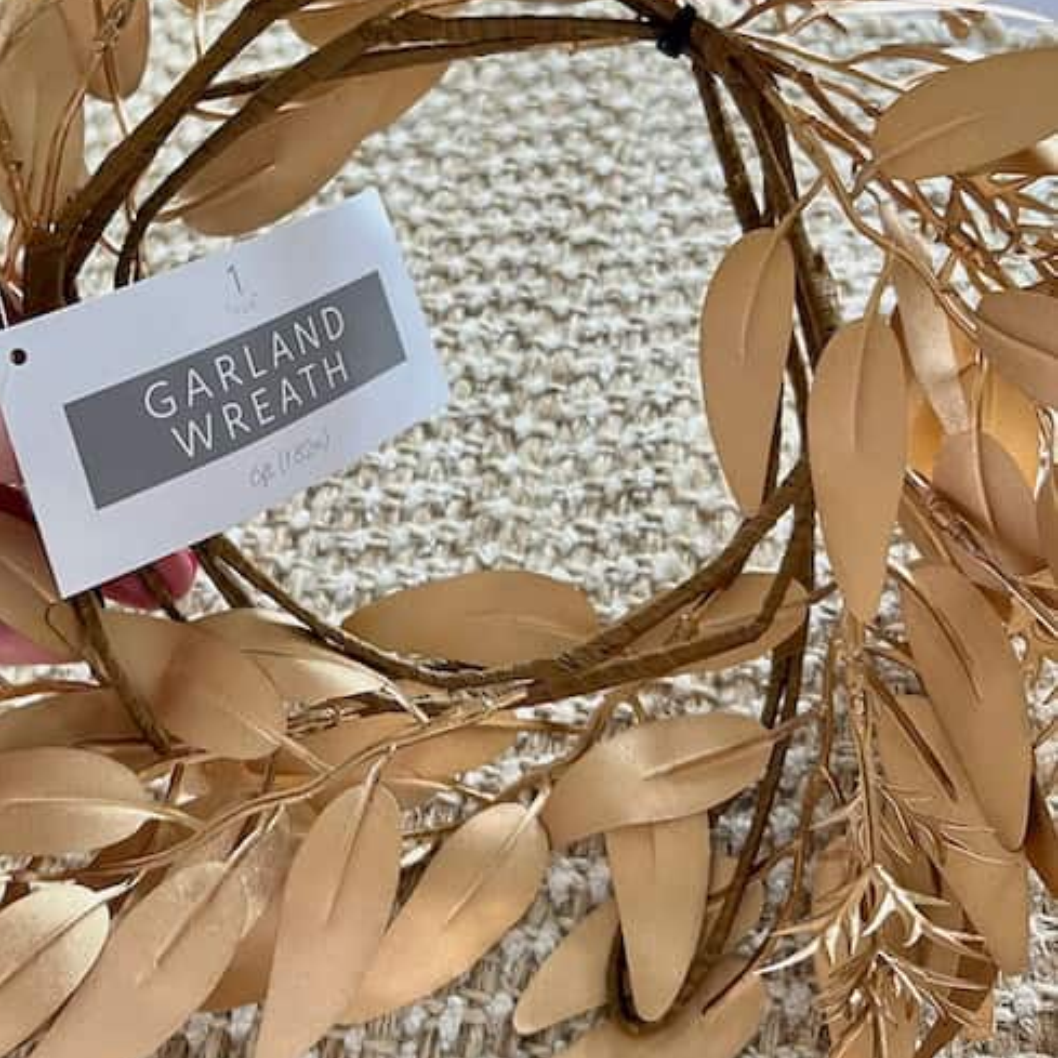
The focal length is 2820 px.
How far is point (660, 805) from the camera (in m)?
0.660
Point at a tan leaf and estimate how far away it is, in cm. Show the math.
Pixel: (860, 455)
Edges: (857, 615), (862, 316)
Size in pixels = √((862 − 857)² + (615 − 316)²) = 299 px
True size ≈ 5.9 cm
Distance from the camera = focal length × true size ÷ size in pixels = 2820 × 5.9 ÷ 299 = 55.6 cm
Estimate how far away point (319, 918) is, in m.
0.600
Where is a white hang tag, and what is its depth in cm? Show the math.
Pixel: (213, 390)
Edges: (27, 481), (412, 291)
Size in pixels = √((412 − 27)² + (481 − 291)²) = 429 px
True size ≈ 9.6 cm
Distance from the camera = focal length × true size ÷ size in pixels = 2820 × 9.6 ÷ 429 = 63.1 cm
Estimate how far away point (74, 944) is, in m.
0.597
